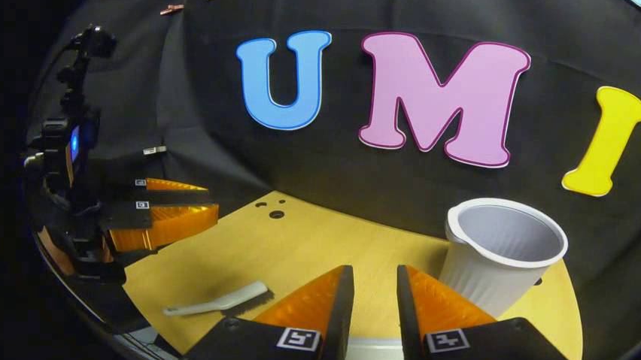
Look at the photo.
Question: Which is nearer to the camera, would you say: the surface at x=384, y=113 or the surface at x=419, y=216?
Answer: surface at x=384, y=113

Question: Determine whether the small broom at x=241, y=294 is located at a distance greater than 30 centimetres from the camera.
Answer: yes

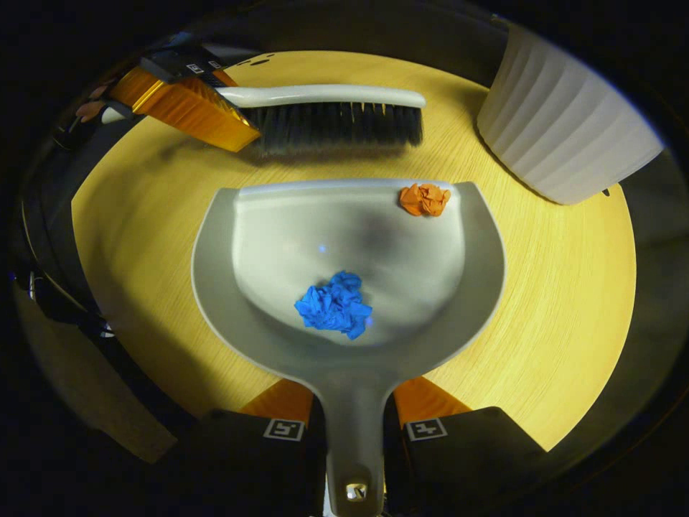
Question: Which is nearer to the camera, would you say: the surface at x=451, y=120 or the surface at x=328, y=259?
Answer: surface at x=328, y=259

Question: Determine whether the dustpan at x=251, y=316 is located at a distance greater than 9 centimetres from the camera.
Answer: yes

